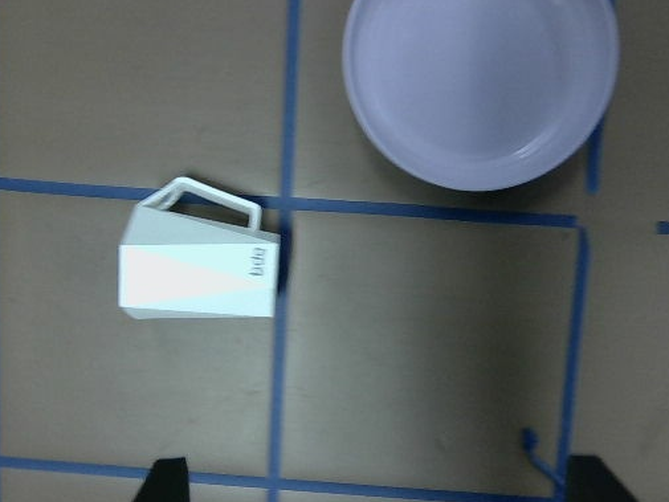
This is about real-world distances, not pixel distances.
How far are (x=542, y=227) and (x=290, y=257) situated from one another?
0.203 m

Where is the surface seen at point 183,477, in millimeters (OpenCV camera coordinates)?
(-34, 51, 139)

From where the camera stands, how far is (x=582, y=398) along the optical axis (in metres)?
0.508

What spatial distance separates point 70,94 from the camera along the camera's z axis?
1.580 feet

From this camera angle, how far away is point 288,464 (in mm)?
522

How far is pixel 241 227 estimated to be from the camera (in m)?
0.464

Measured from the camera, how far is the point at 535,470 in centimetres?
51.8

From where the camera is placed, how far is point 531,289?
0.496 metres

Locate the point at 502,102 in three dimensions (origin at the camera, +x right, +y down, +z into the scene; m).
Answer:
(0.129, -0.114, 0.469)

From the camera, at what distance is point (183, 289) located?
1.413ft

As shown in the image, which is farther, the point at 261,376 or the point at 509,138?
the point at 261,376

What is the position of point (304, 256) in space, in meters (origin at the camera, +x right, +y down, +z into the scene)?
(-0.025, 0.004, 0.496)

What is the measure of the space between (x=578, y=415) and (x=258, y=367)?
0.879 ft

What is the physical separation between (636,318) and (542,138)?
0.549 ft

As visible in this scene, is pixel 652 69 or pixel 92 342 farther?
pixel 92 342

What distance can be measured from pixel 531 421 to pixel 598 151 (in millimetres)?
227

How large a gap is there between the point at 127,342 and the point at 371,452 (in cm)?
22.4

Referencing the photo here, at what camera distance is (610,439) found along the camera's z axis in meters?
0.513

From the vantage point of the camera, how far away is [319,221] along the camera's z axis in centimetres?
49.2

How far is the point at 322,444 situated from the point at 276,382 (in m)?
0.066
